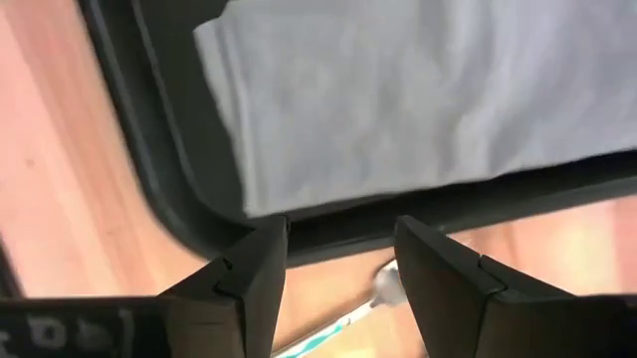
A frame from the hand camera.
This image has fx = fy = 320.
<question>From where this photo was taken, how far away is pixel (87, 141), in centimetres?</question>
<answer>Close to 20.4 cm.</answer>
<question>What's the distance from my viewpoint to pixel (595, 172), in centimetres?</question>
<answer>Around 17.9 cm.</answer>
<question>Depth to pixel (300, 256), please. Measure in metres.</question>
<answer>0.191 m, roughly.</answer>
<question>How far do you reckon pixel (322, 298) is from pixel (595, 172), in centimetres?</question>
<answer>Close to 17.6 cm.</answer>
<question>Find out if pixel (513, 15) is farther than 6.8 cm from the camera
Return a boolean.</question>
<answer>True</answer>
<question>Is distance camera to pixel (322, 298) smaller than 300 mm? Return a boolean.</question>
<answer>True</answer>
